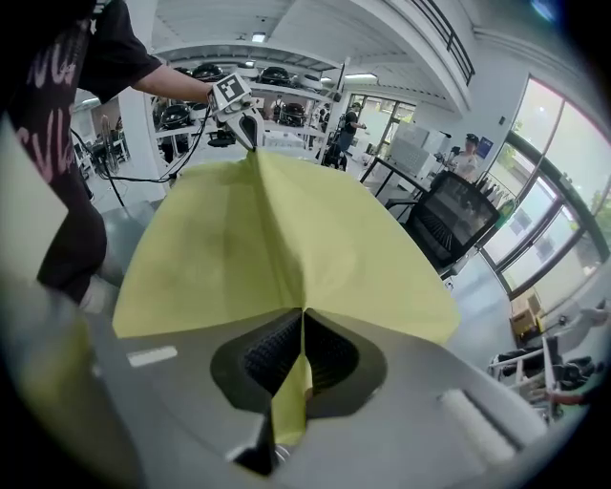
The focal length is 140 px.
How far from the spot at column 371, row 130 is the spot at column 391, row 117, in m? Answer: Roughly 0.860 m.
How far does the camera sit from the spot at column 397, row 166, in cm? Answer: Roughly 128.1 cm.
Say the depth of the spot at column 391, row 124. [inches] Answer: Roughly 141.7 in.
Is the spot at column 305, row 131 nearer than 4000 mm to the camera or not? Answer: Yes.
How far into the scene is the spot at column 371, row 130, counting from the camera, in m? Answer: Roughly 4.236 m.
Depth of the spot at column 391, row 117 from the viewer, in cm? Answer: Roughly 349.8 cm.
